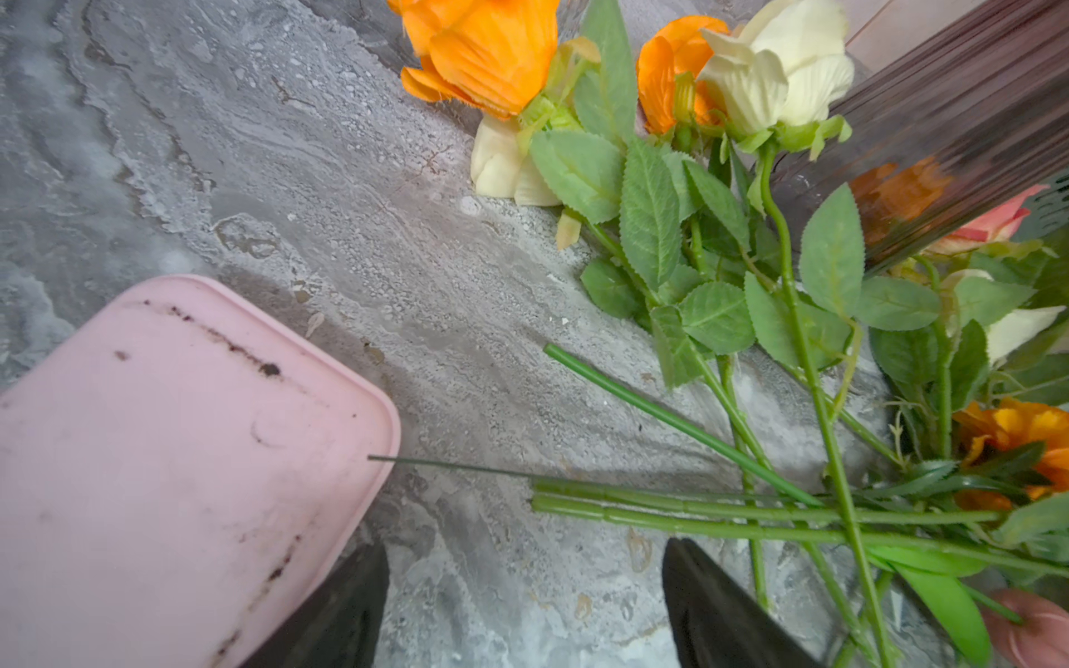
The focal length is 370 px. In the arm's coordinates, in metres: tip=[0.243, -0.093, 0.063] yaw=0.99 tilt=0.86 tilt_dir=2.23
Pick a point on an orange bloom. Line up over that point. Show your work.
Orange bloom: pixel (677, 52)
Going straight down, the gripper lands at: (477, 528)
Gap right in the picture ≈ 0.095 m
Gap up in the picture ≈ 0.225 m
Picture right, in the arm's axes = (cos(yaw), sin(yaw)) = (cos(0.99), sin(0.99)) = (0.549, 0.836)
Picture up, in the arm's axes = (-sin(yaw), cos(yaw)) = (-0.836, 0.549)
Move = gap right × picture right + gap up × picture up = 0.095 × (0.549, 0.836) + 0.225 × (-0.836, 0.549) = (-0.136, 0.203) m
New position = tip + move = (0.243, -0.093) + (-0.136, 0.203) = (0.107, 0.110) m
Length of the move = √((-0.136)² + 0.203²) = 0.244 m
Lined up to begin with (within 0.02 m)? 0.244 ≥ 0.02, so no
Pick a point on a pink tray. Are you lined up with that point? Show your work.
Pink tray: pixel (191, 481)
Going straight down, the gripper lands at: (477, 528)
Gap right in the picture ≈ -0.082 m
Gap up in the picture ≈ 0.018 m
Picture right, in the arm's axes = (cos(yaw), sin(yaw)) = (cos(0.99), sin(0.99)) = (0.549, 0.836)
Picture up, in the arm's axes = (-sin(yaw), cos(yaw)) = (-0.836, 0.549)
Move = gap right × picture right + gap up × picture up = -0.082 × (0.549, 0.836) + 0.018 × (-0.836, 0.549) = (-0.060, -0.059) m
New position = tip + move = (0.243, -0.093) + (-0.060, -0.059) = (0.183, -0.152) m
Length of the move = √((-0.060)² + (-0.059)²) = 0.084 m
Lined up (within 0.02 m)? 0.084 ≥ 0.02, so no
